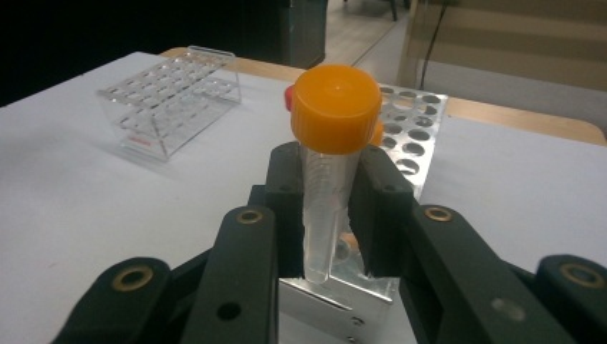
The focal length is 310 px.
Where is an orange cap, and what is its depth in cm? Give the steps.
Position in the image: (335, 103)
Opposite edges: (333, 154), (338, 65)
Span in the image = sqrt((338 - 333)^2 + (154 - 65)^2) = 89 px
Real span ≈ 2.0 cm
Distance = focal length * real span / span in the image = 310 * 2.0 / 89 = 7.0 cm
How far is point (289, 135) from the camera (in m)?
0.401
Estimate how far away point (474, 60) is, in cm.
137.5
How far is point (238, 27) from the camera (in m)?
1.439
